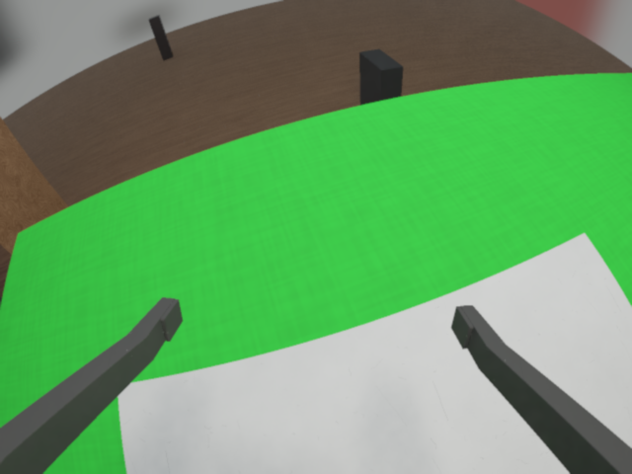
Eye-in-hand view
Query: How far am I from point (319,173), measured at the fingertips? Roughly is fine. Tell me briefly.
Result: Point (319,173) sits 202 mm from the gripper's fingertips.
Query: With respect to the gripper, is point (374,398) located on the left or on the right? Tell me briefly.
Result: Relative to my fingers, point (374,398) is on my right.
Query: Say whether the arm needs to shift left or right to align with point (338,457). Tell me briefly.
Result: To line up with point (338,457), the gripper must shift right.
